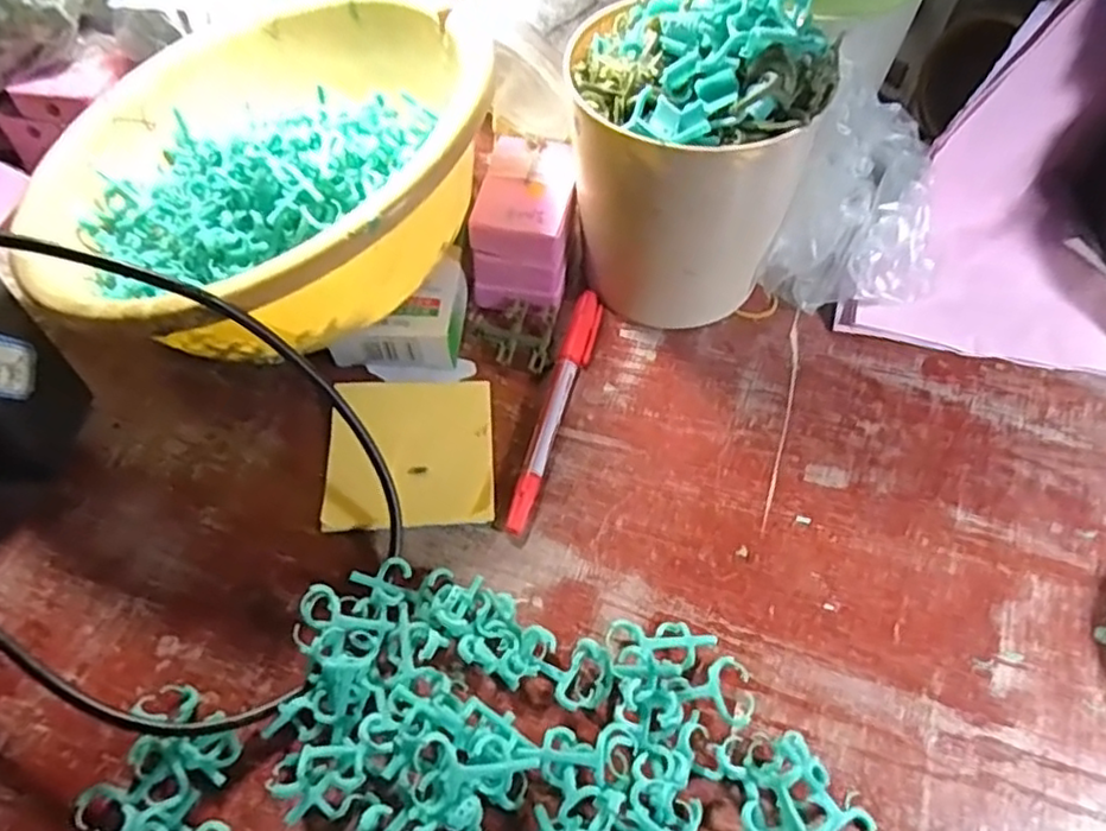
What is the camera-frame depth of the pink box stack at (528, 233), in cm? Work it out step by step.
Edge pixels: (520, 138), (501, 309)
Real size parallel to the image plane ≈ 9.0 cm
Size in the image = sqrt((520 - 501)^2 + (309 - 138)^2) = 172 px
Focal length ≈ 750 px
Distance from the camera = focal length * real size / size in the image = 750 * 9.0 / 172 = 39.2 cm
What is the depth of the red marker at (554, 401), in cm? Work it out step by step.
Edge pixels: (595, 294), (514, 537)
Real size parallel to the image plane ≈ 12.3 cm
Size in the image = sqrt((595 - 514)^2 + (537 - 294)^2) = 256 px
Distance from the camera = focal length * real size / size in the image = 750 * 12.3 / 256 = 36.0 cm
